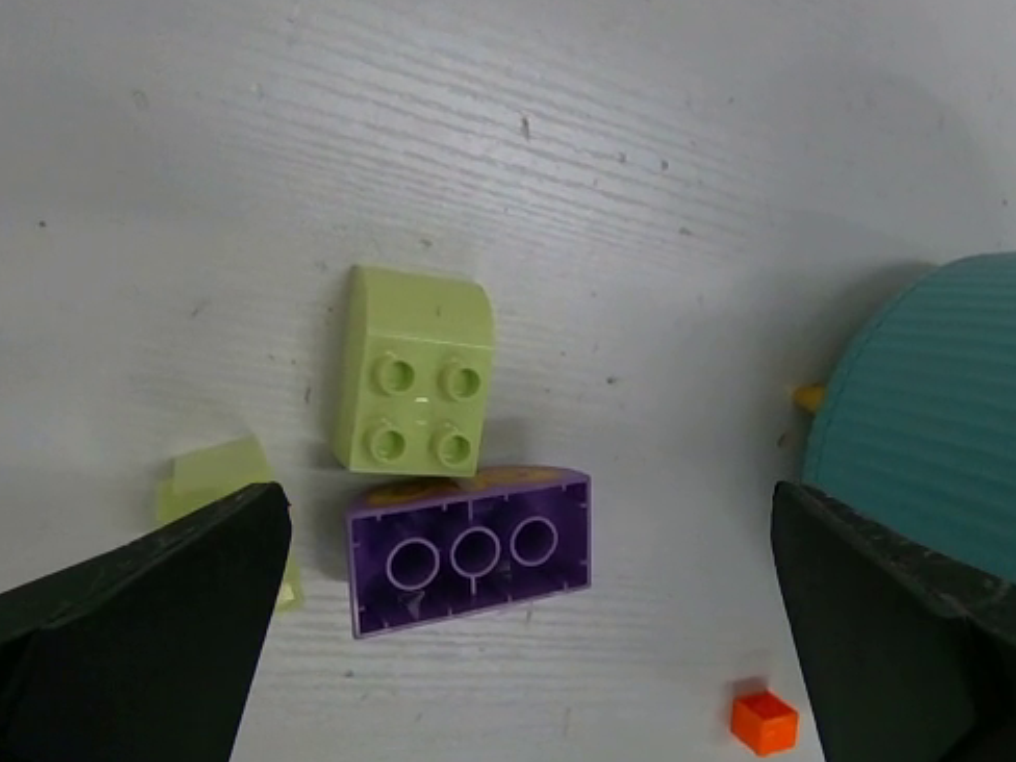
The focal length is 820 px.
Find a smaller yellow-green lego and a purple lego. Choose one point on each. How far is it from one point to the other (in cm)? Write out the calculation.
Smaller yellow-green lego: at (209, 473), depth ≈ 17.1 cm
Purple lego: at (492, 540), depth ≈ 20.4 cm
Difference across the image ≈ 6.0 cm
Depth difference = 20.4 − 17.1 = 3.3 cm
Total distance = √(difference across the image² + depth difference²) = √(6.0² + 3.3²) = 6.8 cm
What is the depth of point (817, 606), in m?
0.125
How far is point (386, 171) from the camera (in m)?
0.197
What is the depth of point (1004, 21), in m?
0.279
